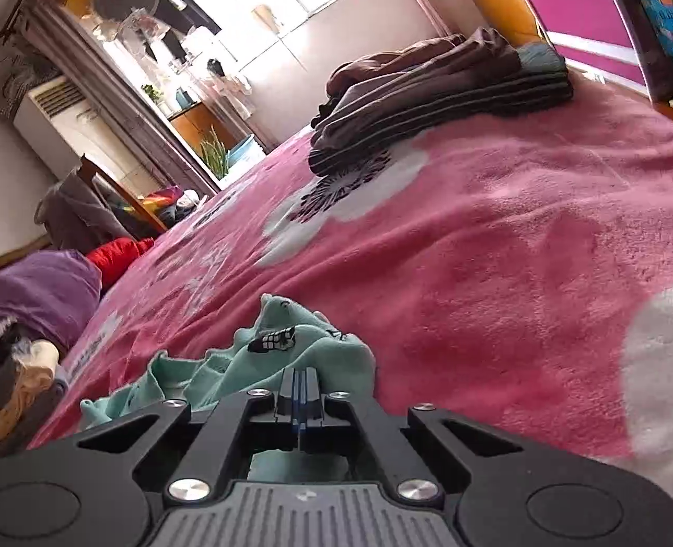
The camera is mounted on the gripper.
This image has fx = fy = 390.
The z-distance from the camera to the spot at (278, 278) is 10.8 inches.
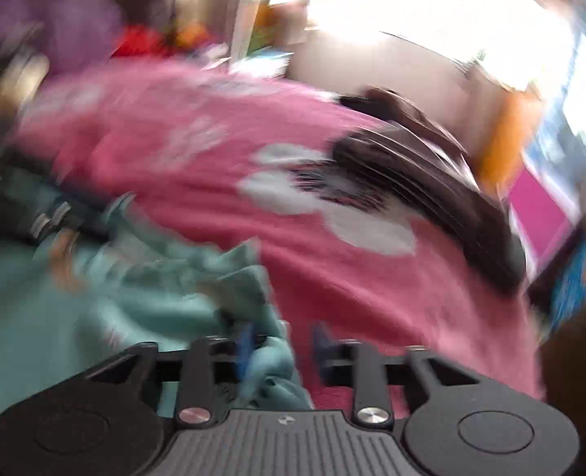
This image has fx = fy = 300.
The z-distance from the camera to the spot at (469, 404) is 2.1 inches.
